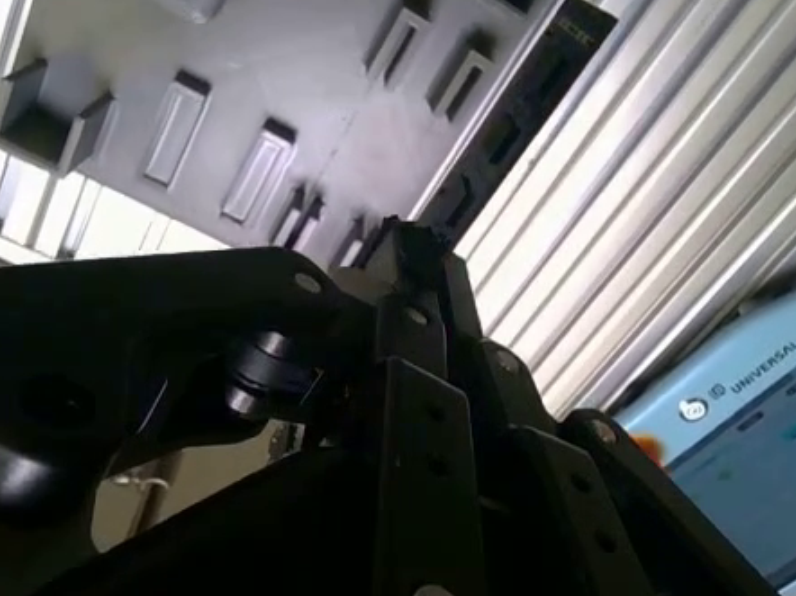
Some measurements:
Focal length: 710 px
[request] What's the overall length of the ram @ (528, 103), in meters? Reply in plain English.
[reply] At its longest, the ram @ (528, 103) measures roughly 0.055 m.
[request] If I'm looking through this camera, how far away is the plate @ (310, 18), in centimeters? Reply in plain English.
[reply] The distance from the camera to the plate @ (310, 18) is 33.4 cm.
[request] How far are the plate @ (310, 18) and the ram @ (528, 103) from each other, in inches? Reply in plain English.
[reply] Going straight from the plate @ (310, 18) to the ram @ (528, 103) covers 8.7 in.
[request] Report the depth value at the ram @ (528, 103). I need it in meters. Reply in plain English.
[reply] Along the camera's viewing axis, the ram @ (528, 103) is 0.145 m out.
